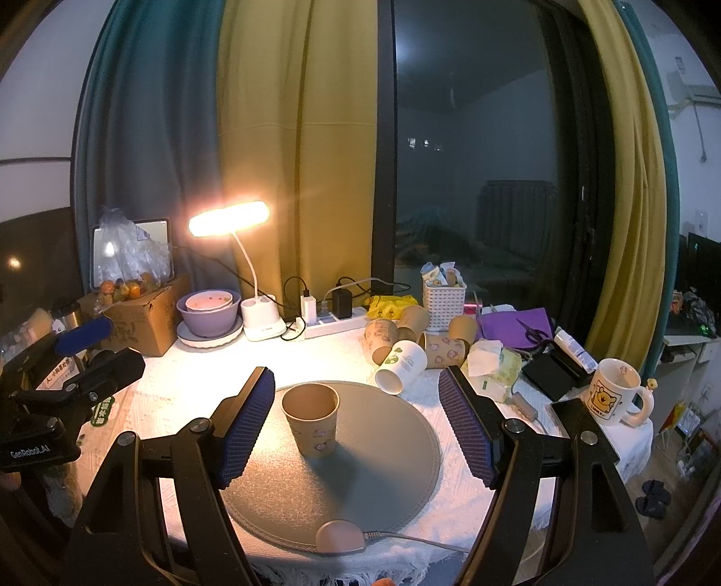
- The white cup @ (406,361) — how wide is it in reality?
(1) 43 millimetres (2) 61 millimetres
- (2)
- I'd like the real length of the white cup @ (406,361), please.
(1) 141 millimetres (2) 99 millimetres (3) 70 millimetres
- (2)
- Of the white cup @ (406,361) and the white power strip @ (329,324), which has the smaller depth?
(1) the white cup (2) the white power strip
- (1)
